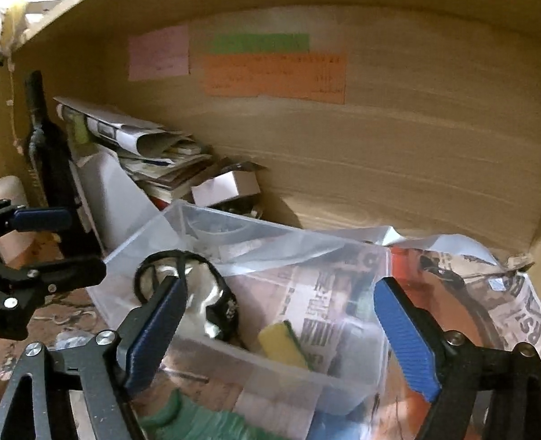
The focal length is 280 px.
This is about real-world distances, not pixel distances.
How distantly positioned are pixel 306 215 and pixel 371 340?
215 mm

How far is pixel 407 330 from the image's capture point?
0.081 metres

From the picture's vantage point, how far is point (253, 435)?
0.499ft

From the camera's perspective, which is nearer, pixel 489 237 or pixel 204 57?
pixel 489 237

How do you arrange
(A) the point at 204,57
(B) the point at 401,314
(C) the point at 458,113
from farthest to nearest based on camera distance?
1. (A) the point at 204,57
2. (C) the point at 458,113
3. (B) the point at 401,314

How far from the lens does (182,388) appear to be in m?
0.206

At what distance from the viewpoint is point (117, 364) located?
0.212 ft

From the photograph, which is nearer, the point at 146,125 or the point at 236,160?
the point at 146,125

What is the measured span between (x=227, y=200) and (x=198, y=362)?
0.218m

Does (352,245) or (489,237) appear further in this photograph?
(489,237)

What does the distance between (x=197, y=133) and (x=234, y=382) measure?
362 mm

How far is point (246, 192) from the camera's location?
14.95 inches

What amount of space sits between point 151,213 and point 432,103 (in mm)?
389

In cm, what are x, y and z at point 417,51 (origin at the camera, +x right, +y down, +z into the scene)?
(16.9, -19.4, 24.5)

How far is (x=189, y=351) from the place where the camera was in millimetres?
199

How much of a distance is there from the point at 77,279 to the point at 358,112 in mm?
332

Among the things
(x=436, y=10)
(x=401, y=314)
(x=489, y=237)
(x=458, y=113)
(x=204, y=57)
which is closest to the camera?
(x=401, y=314)

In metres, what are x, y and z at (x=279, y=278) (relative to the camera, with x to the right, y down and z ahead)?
(0.011, 0.071, 0.333)

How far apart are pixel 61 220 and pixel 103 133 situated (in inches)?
7.49

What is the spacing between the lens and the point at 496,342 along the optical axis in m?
0.217

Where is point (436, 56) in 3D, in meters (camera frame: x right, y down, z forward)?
(0.190, -0.188, 0.238)

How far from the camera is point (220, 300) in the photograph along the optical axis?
26.1cm

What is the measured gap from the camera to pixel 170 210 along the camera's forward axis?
12.45 inches
